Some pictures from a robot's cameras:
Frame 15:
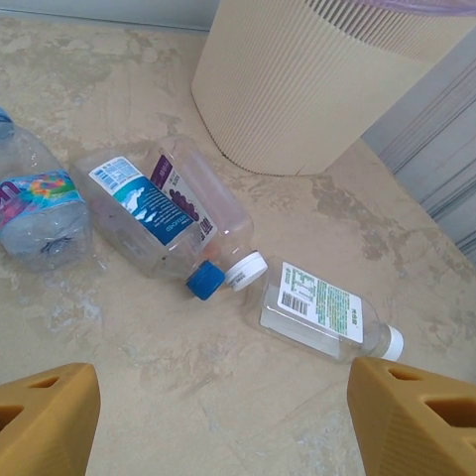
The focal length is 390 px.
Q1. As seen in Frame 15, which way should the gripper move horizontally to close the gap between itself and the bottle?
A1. left

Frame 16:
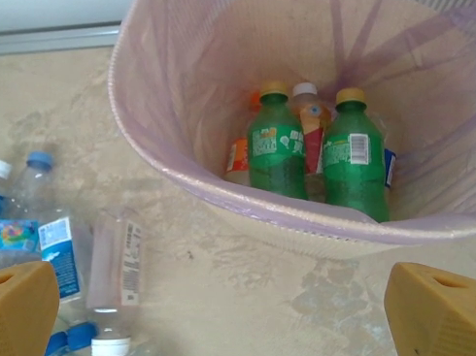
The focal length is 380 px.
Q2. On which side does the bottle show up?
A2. right

